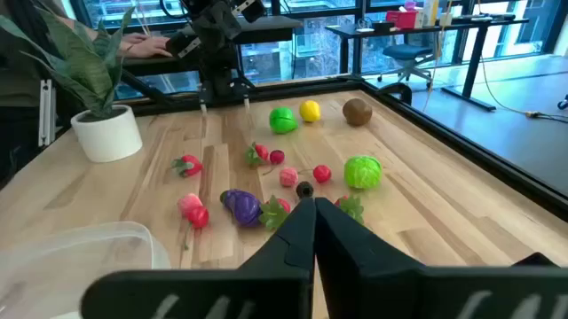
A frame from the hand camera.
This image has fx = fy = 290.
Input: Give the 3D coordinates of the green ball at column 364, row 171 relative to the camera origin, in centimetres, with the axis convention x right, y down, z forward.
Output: (9.5, 1.3, 37.3)
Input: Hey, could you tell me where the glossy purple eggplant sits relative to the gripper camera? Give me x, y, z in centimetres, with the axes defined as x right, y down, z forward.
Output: (-5.9, 4.7, 34.4)
